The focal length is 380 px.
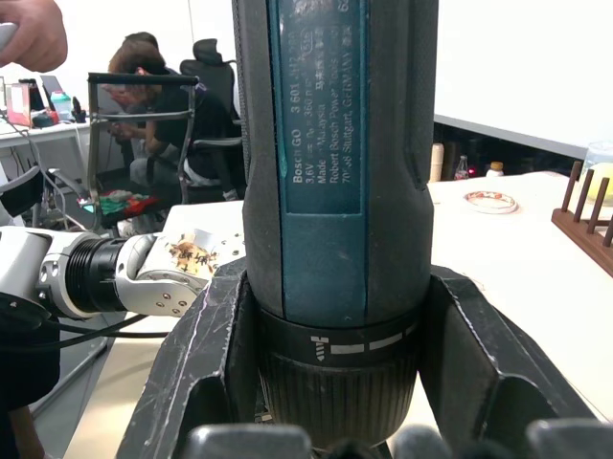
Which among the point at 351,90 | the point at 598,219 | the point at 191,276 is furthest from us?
the point at 598,219

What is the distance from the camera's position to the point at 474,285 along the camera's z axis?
74 millimetres

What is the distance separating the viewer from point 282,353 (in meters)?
0.07

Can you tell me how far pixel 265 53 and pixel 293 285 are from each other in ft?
0.13

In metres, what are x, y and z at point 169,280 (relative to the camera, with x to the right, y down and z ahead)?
(-0.095, 0.037, 0.256)

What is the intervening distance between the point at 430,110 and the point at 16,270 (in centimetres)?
31.4

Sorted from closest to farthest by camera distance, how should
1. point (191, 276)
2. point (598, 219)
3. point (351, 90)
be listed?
point (351, 90), point (191, 276), point (598, 219)

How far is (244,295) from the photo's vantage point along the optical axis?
71mm

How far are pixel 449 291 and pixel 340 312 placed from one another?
0.85 inches

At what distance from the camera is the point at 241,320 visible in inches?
2.59

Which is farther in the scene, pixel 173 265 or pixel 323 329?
pixel 173 265

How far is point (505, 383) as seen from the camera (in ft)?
0.19

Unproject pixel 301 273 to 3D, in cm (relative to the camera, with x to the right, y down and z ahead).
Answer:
(-0.1, 0.8, 6.8)

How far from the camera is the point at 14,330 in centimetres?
26.6

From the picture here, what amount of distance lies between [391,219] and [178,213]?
2.194 ft

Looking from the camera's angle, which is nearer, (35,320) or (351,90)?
(351,90)

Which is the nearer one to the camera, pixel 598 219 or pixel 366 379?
pixel 366 379

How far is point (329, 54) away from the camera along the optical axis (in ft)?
0.19

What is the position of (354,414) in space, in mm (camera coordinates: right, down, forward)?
(9, 39, 77)

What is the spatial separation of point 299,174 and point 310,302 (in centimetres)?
2.3

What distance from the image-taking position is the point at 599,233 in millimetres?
513

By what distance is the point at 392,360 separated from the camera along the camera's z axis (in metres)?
0.07
